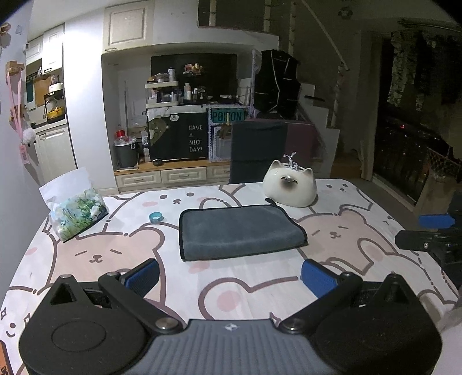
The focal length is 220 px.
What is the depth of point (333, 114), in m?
2.174
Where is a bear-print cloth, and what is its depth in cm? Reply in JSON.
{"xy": [346, 236], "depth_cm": 53.8}
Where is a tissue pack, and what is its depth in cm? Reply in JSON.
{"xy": [76, 212], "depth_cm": 49.1}
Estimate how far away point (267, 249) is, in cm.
48.5
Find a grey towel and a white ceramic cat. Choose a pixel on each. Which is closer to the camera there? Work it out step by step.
Grey towel: pixel (237, 230), depth ~ 53.4 cm
White ceramic cat: pixel (290, 186), depth ~ 62.3 cm
Depths: 53.4 < 62.3
Answer: grey towel
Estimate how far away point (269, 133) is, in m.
1.306
